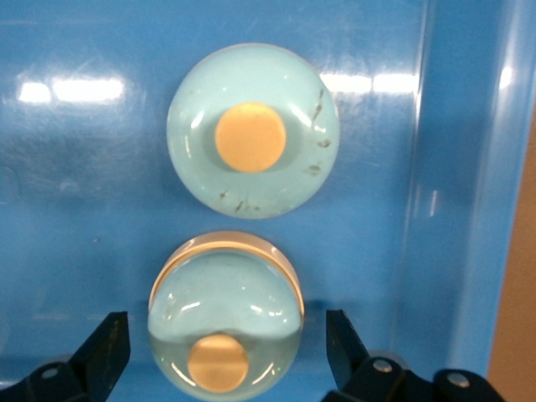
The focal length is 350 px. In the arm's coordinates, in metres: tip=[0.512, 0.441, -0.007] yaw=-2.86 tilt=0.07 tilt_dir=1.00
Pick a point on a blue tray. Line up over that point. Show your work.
Blue tray: at (76, 207)
Where the gripper would land: (227, 318)
Offset right in the picture: about -0.062 m
Offset up in the picture: about 0.054 m
Picture right, in the arm's axes = (cos(yaw), sin(yaw)) = (cos(-2.86), sin(-2.86)) = (-0.961, -0.278)
Picture up, in the arm's axes = (-sin(yaw), cos(yaw)) = (0.278, -0.961)
Move = offset right * picture right + offset up * picture up = -0.062 * (-0.961, -0.278) + 0.054 * (0.278, -0.961) = (0.075, -0.035) m
Goal = tip + move = (0.512, 0.441) + (0.075, -0.035) = (0.587, 0.406) m
Length of the move = sqrt(0.075^2 + (-0.035)^2) = 0.083 m
Lined up before the move (within 0.02 m)? 0.083 >= 0.02, so no
